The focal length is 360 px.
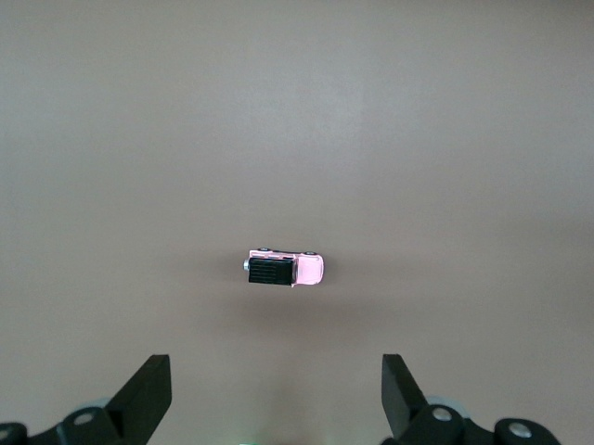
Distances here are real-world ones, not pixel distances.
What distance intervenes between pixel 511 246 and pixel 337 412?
16.91 inches

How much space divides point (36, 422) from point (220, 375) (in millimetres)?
380

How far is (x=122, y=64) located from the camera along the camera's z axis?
1.911 ft

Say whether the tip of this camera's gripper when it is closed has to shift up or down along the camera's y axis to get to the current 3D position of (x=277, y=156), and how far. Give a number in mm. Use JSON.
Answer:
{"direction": "up", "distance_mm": 179}

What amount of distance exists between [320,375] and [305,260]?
0.23 metres

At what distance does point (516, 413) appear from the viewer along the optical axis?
25.56 inches

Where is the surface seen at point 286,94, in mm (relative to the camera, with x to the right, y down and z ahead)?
(-22, -214, 579)

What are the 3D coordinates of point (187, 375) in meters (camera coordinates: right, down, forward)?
(-0.208, 0.278, 0.666)

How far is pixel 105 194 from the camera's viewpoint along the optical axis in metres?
0.62

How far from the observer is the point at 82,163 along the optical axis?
612mm

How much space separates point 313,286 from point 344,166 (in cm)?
21.3

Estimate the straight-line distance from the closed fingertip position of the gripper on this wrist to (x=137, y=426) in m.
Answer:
0.06

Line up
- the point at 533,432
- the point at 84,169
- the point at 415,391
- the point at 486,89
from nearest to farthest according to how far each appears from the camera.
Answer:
1. the point at 533,432
2. the point at 415,391
3. the point at 486,89
4. the point at 84,169

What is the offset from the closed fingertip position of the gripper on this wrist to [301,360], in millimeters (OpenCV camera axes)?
(13, 181, 488)

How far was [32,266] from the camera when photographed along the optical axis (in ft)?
2.11

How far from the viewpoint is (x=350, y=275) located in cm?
62.5

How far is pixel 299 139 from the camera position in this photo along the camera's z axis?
0.59m

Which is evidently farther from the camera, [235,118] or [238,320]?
[238,320]

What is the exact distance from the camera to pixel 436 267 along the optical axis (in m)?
0.62

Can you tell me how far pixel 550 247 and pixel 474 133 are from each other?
0.23 metres

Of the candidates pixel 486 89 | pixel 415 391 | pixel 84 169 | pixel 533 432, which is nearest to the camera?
pixel 533 432

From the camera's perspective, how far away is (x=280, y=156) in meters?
0.60

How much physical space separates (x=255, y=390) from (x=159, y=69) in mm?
585

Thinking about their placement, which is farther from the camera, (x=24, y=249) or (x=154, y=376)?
(x=24, y=249)

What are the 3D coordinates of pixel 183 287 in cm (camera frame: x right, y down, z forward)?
(-20.8, 11.0, 64.1)

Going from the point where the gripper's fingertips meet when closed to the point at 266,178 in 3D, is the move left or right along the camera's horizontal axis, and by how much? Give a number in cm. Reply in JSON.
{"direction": "left", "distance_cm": 4.5}

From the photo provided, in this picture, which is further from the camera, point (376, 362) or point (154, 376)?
point (376, 362)
